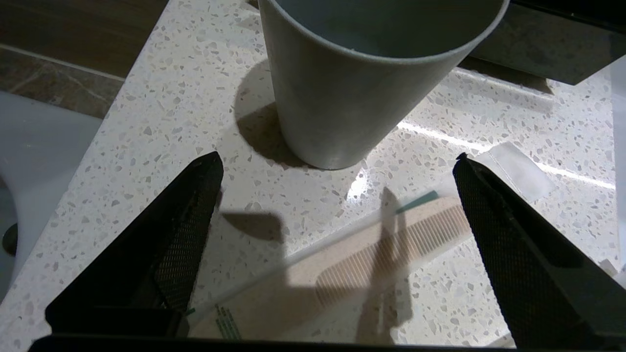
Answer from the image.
Question: How far off is the spot at column 505, row 193 from the grey cup near column 362, row 83 in mm?
Answer: 57 mm

Question: is the grey cup near column 362, row 83 nearer to camera compared to the wrapped beige comb near column 372, row 254
Answer: yes

Question: So how far is the spot at column 411, row 171 from the wrapped beige comb near column 372, row 254 in mm?
Answer: 56 mm

Question: Which is at a greater distance from the camera, the spot at column 85, row 38 or the spot at column 416, row 130?
Answer: the spot at column 85, row 38

Question: Tell me the distance between the camera and the spot at column 126, row 54. In mm, please.
Answer: 492 mm

Question: Who's farther from the camera here, the spot at column 505, row 193 or the spot at column 273, row 150?
Answer: the spot at column 273, row 150

Question: Depth estimate for the spot at column 411, row 171, please. In mm, please.
Answer: 193 mm

